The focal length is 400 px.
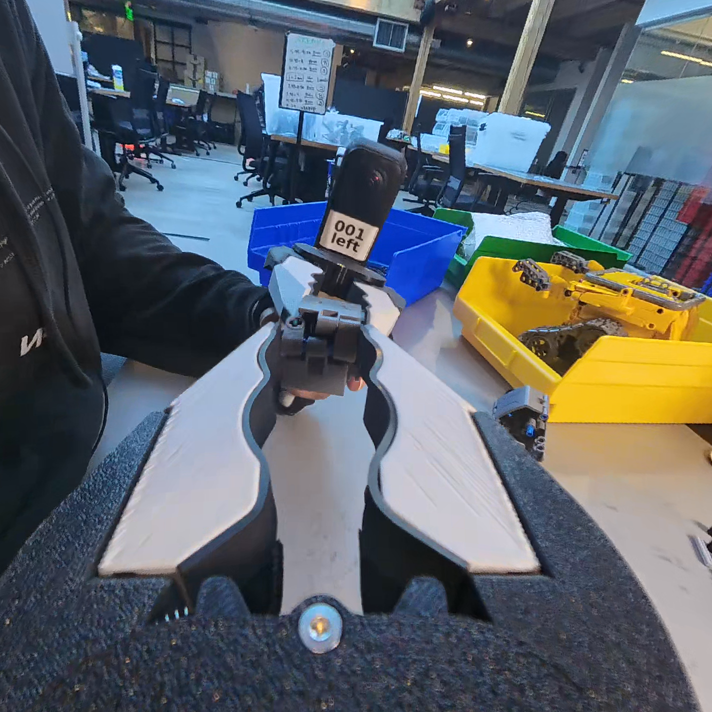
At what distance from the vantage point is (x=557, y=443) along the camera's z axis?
382 millimetres

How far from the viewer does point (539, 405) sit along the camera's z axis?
1.142ft

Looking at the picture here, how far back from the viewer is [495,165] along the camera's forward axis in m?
4.042

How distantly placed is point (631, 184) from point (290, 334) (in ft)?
20.638

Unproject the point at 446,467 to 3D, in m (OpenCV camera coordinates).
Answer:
(0.018, 0.022, 0.081)

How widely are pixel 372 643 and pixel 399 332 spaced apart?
1.586 ft

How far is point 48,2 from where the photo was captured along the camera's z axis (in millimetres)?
2001

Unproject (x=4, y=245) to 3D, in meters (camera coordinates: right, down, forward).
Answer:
(-0.178, -0.056, 0.191)

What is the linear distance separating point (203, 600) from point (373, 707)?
0.086 feet

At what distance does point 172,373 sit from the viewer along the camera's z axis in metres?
0.359

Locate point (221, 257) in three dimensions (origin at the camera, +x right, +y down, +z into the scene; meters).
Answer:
(-0.918, -0.662, 2.668)

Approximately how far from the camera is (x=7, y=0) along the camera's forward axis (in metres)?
0.234

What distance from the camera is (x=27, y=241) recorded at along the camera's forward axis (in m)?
0.205

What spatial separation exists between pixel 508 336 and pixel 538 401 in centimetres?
10.8

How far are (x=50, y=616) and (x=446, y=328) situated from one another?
21.60 inches

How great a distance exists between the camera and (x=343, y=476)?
0.290 meters

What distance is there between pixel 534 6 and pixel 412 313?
5554mm

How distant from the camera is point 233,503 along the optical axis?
7.0 cm
